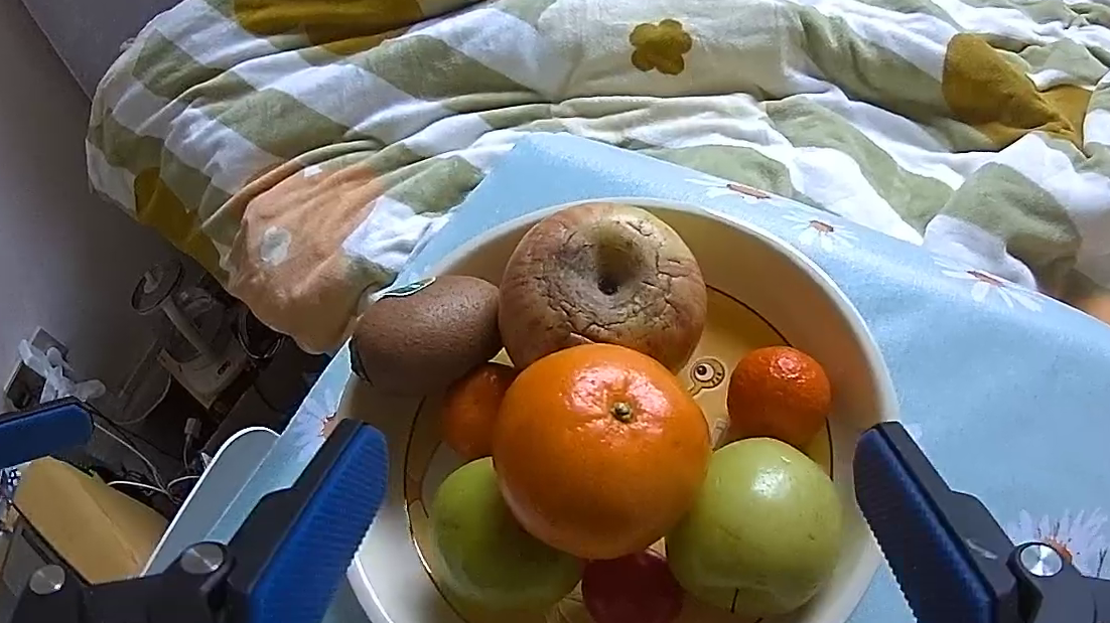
Making a two-panel strip of the kiwi and the wrinkled brown apple arranged as they are in the photo, which panel goes on the left, the wrinkled brown apple or the kiwi? The kiwi.
A box must be placed so both the kiwi and the big orange near [599, 444] are to its right in the image. Which one should it sit just beside, the big orange near [599, 444] or the kiwi? The kiwi.
If a printer prints this photo starting from its top edge, which of the kiwi or the big orange near [599, 444] gets printed first? The kiwi.
